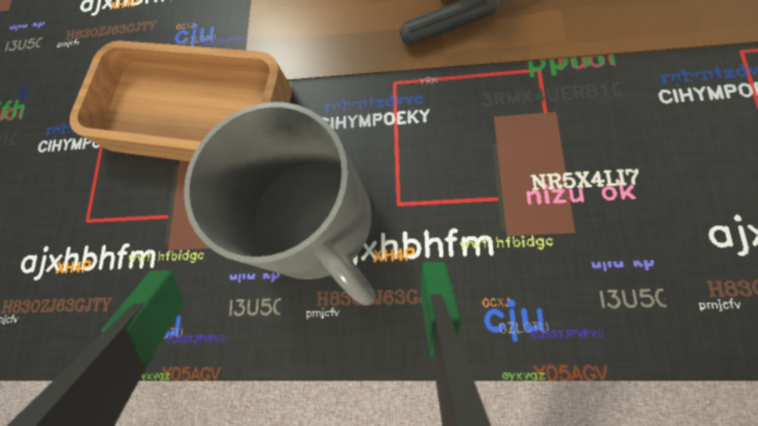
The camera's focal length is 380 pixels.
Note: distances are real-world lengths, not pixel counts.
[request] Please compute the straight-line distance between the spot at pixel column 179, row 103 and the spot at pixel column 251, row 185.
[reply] 4.4in
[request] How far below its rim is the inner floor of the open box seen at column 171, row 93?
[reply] 0.9in
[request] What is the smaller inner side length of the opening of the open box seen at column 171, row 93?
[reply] 2.8in
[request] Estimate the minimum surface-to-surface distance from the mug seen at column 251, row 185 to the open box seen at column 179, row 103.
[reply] 0.5in
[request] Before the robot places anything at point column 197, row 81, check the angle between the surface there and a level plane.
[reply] 0 degrees
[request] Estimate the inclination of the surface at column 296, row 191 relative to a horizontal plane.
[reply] 0 degrees
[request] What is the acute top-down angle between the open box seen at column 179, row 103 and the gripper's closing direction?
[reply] 12 degrees
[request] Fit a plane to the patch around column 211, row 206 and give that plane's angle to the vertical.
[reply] 0 degrees
